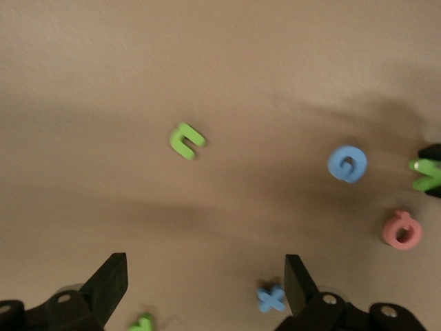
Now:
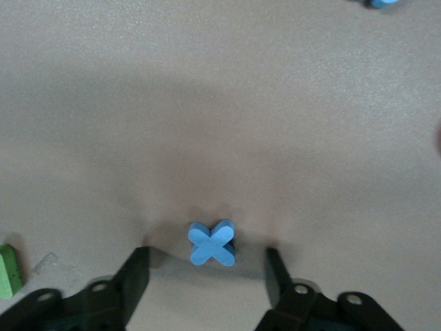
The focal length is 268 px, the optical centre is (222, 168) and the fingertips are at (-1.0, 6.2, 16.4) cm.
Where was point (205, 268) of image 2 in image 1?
[269, 313]
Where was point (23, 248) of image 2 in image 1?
[156, 314]
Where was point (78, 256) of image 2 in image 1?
[190, 314]
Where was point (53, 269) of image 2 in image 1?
[175, 325]
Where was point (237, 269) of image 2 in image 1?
[286, 310]
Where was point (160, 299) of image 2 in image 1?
out of view
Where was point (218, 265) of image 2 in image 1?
[275, 311]
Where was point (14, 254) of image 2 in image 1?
[152, 318]
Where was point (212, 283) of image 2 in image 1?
[270, 321]
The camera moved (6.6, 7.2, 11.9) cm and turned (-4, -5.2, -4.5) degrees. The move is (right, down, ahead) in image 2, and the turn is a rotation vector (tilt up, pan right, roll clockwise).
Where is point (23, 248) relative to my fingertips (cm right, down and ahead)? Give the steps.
In image 1: (156, 314)
Lens distortion: small
Without the rotation = (156, 314) rotated by (4, 5.2, 4.5) degrees = (173, 284)
Disparity in x = 173 - 23 = 150 px
Pixels from centre = 173 - 222 = -49 px
Depth = (focal length * move right - pixels from centre * move ahead) / disparity = (268 * 6.6 - (-49) * 11.9) / 150 = (1768.8 - (-583.1)) / 150 = 2351.9 / 150 = 15.7 cm
Right of the camera: about -11.8 cm
Down from the camera: about 4.8 cm
From the fingertips = (right, down, depth) - fingertips = (-11.8, 4.8, 15.7) - (-1.0, 6.2, 16.4) = (-10.8, -1.4, -0.7) cm
Would closing now pinch that exact spot? no
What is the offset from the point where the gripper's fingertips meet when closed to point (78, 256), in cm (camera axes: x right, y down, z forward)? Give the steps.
In image 1: (190, 314)
Lens distortion: small
Without the rotation = (190, 314) rotated by (4, 5.2, 4.5) degrees = (205, 288)
Disparity in x = 205 - 78 = 127 px
Pixels from centre = 205 - 222 = -17 px
Depth = (focal length * move right - pixels from centre * move ahead) / disparity = (268 * 6.6 - (-17) * 11.9) / 127 = (1768.8 - (-202.3)) / 127 = 1971.1 / 127 = 15.5 cm
Right of the camera = (x - centre x) * depth / focal length = (78 - 222) * 15.5 / 268 = -8.3 cm
Down from the camera = (y - centre y) * depth / focal length = (256 - 168) * 15.5 / 268 = 5.1 cm
From the fingertips = (right, down, depth) - fingertips = (-8.3, 5.1, 15.5) - (-1.0, 6.2, 16.4) = (-7.3, -1.1, -0.9) cm
Would closing now pinch that exact spot? no
